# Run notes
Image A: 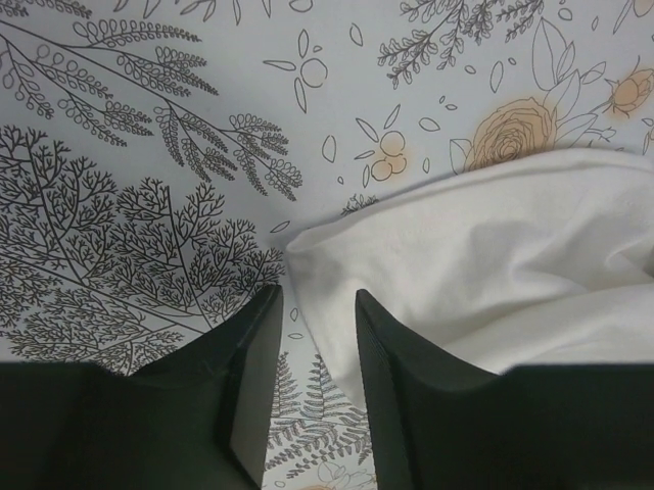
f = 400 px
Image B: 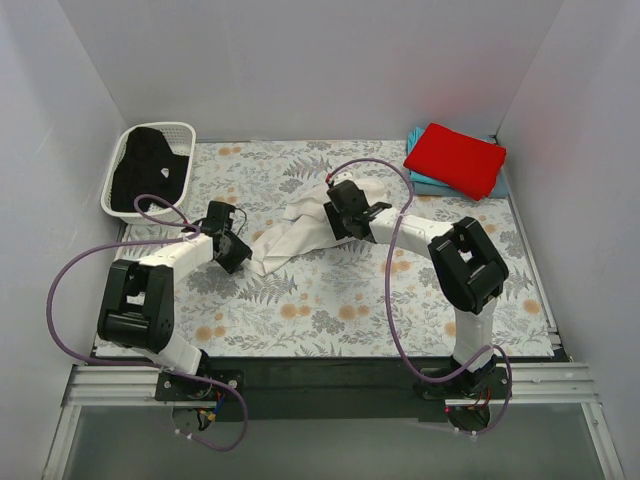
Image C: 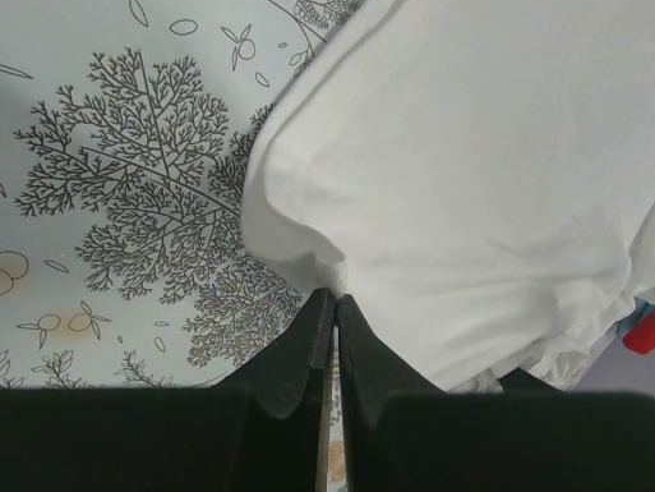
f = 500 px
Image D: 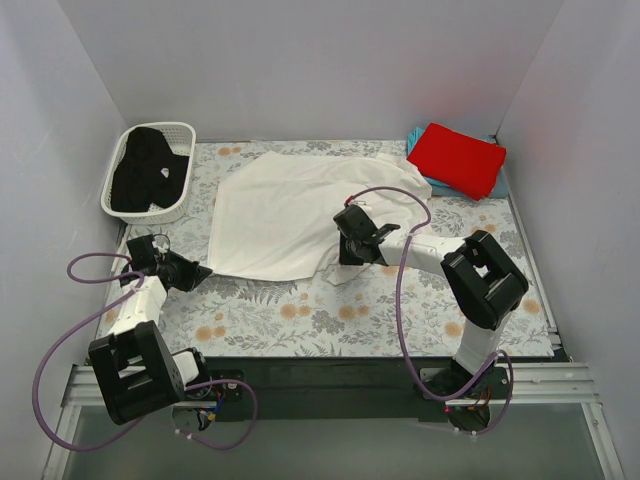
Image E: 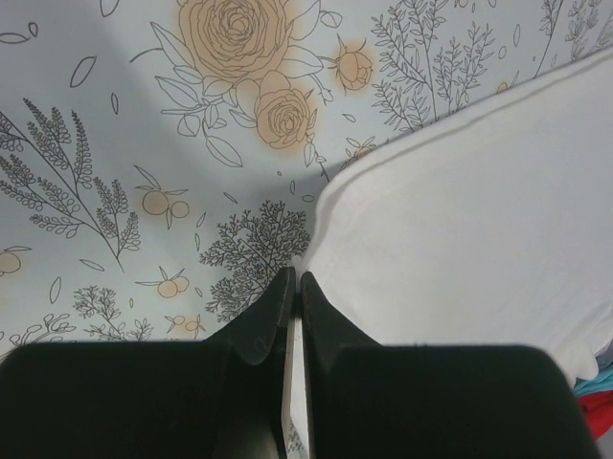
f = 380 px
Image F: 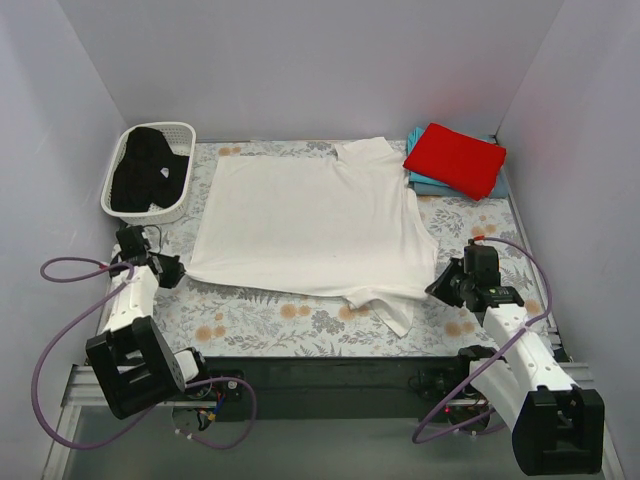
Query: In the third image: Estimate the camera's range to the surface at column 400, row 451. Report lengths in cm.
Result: Approx. 3.1 centimeters.
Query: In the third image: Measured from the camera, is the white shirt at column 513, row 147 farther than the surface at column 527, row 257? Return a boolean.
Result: False
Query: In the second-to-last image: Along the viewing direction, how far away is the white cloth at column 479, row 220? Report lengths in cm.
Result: Approx. 27.1 centimeters.
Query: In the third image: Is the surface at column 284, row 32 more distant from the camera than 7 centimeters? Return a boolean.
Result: True
